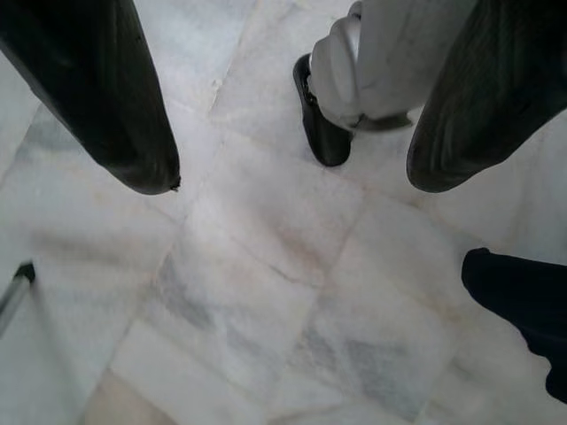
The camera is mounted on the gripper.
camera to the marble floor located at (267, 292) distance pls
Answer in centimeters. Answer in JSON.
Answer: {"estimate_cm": 63.7}
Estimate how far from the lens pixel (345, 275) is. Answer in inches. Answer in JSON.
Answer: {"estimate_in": 24.9}
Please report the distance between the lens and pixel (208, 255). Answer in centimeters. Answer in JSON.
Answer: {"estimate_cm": 63.5}
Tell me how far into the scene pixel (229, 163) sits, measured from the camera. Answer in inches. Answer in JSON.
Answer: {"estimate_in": 24.5}
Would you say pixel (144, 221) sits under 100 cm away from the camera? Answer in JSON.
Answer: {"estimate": true}
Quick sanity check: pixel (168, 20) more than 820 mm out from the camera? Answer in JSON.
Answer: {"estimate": false}
